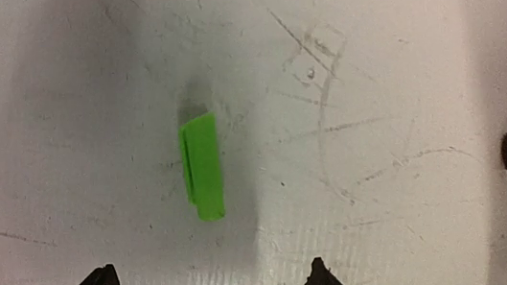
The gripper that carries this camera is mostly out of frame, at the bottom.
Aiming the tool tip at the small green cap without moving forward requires 0.4 cm to the left and 1.1 cm up.
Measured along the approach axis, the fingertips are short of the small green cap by 4.9 cm.
